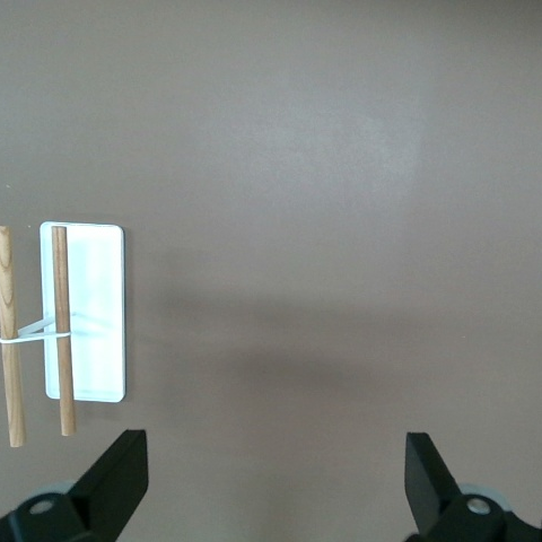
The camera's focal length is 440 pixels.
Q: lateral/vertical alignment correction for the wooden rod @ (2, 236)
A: left 10.7 inches, then up 3.1 inches
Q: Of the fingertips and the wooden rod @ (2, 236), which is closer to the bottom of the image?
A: the fingertips
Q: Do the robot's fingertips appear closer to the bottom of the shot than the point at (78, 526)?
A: no
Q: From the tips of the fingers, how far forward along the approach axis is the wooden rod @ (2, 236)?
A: roughly 9.7 inches
